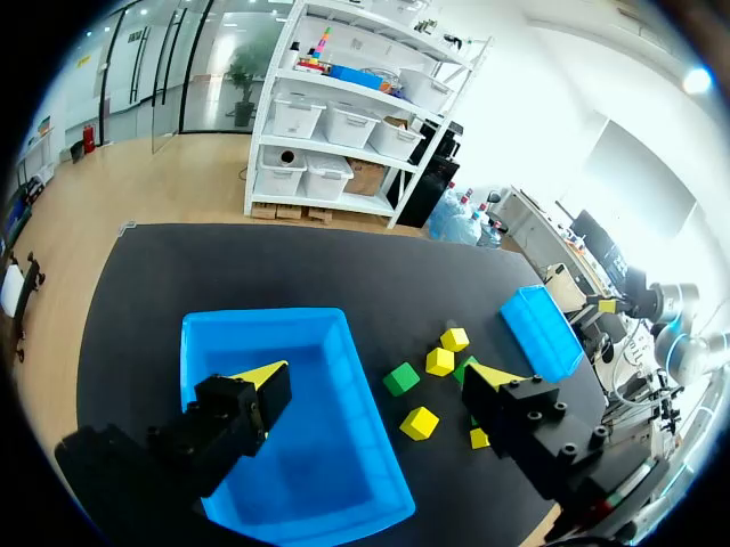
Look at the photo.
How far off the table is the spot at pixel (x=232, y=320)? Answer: 6.4 cm
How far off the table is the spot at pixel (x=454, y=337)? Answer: 2.9 cm
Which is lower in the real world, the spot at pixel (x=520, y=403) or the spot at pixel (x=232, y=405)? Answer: The spot at pixel (x=232, y=405)
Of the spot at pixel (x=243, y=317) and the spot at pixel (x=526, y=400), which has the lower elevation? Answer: The spot at pixel (x=243, y=317)
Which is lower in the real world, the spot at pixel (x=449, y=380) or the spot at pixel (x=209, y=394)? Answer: The spot at pixel (x=449, y=380)
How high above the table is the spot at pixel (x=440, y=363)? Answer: 2.8 cm
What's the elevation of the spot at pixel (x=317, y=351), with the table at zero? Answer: 0.0 cm
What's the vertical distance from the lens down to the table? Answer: 27.4 cm
